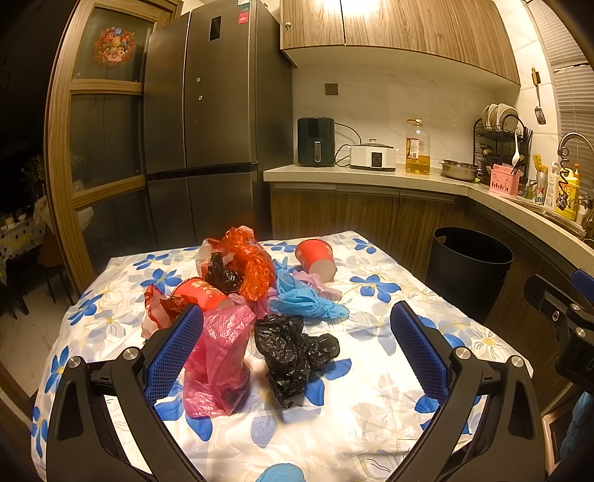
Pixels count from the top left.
does point (222, 88) sit further than 500mm away from the lens Yep.
Between point (222, 88) and point (409, 218), how far is it? Around 1035mm.
Find the depth of point (409, 218). Around 969mm.
Point (215, 356) and point (288, 373): which one is nearer to the camera? Point (215, 356).
